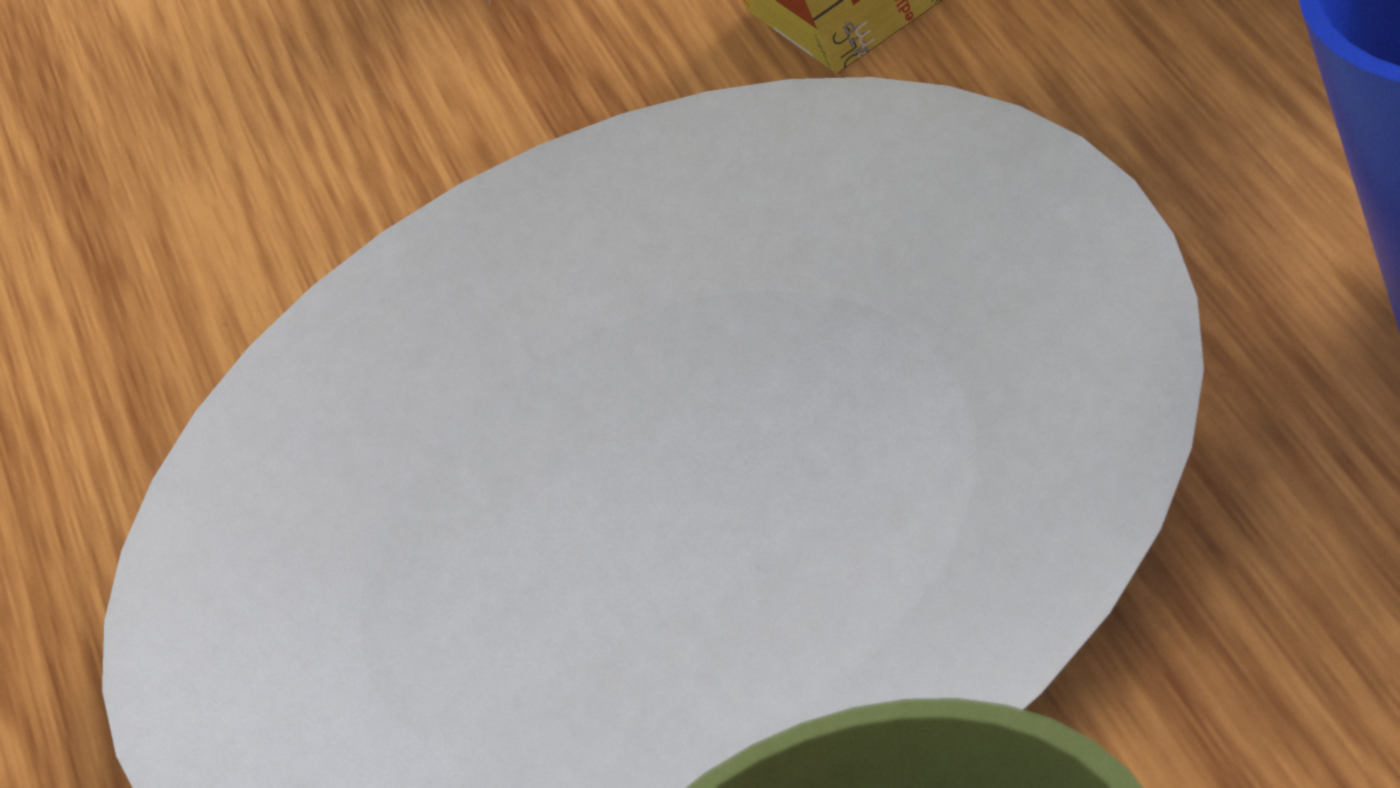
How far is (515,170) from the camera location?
0.678 meters

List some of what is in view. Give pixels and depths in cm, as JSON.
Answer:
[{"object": "plate", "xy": [667, 454], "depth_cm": 62.2}]

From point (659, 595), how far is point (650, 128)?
0.118 m

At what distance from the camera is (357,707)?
0.600 meters

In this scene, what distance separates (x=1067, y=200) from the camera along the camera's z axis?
0.613 metres

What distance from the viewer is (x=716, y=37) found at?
720 millimetres

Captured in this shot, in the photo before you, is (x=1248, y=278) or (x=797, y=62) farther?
(x=797, y=62)

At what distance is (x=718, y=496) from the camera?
1.996ft

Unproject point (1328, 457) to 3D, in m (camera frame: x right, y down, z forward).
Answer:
(0.107, 0.011, 0.567)

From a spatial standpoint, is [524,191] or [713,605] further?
[524,191]

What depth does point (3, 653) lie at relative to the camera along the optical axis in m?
0.657

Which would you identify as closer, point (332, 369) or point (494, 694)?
point (494, 694)

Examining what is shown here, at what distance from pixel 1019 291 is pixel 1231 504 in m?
0.065

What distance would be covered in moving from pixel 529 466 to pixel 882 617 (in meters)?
0.092

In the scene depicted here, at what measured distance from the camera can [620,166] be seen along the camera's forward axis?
2.202 ft

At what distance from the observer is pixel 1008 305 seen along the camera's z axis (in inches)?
23.97

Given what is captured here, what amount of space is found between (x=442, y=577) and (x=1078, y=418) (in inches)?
4.90

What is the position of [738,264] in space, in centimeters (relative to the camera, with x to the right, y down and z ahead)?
(0.8, -2.5, 65.1)
